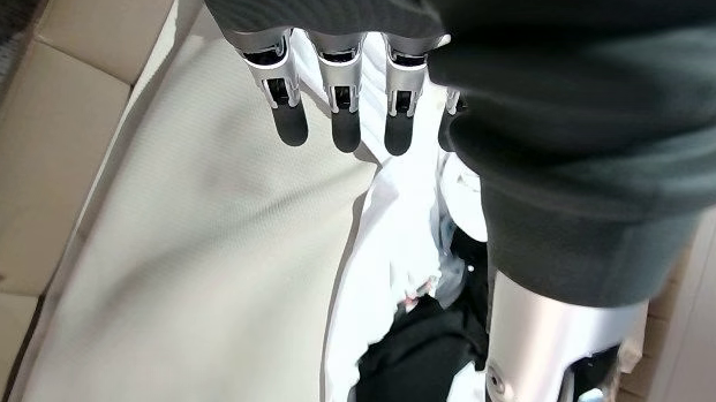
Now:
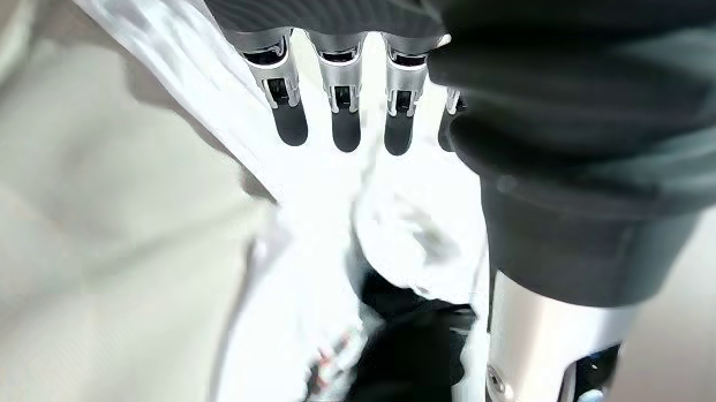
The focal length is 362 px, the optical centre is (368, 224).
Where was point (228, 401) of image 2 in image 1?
[341, 328]
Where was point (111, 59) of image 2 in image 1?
hidden
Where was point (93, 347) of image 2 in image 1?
[248, 276]
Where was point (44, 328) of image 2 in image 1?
[214, 261]
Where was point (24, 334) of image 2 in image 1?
[201, 265]
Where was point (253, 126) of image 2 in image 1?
[359, 98]
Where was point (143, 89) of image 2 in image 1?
hidden
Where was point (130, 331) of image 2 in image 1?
[272, 266]
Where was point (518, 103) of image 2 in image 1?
on the gripper
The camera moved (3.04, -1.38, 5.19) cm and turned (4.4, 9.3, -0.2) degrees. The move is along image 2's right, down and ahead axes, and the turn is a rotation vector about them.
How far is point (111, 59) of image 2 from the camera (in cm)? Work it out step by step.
Match in image 1: hidden, so can't triangulate
Estimated depth: about 28.0 cm
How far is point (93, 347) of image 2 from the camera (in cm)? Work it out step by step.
Match in image 1: (248, 276)
Lens distortion: small
Without the rotation = (248, 276) rotated by (-4.4, -9.3, 0.2) degrees = (176, 309)
Parallax in x = 176 - 93 = 83 px
Pixels from centre = 176 - 368 = -192 px
Depth = (focal length * move right - pixels from centre * move ahead) / parallax = (362 * 3.04 - (-192) * 5.19) / 83 = (1100.48 - (-996.48)) / 83 = 2096.96 / 83 = 25.3 cm
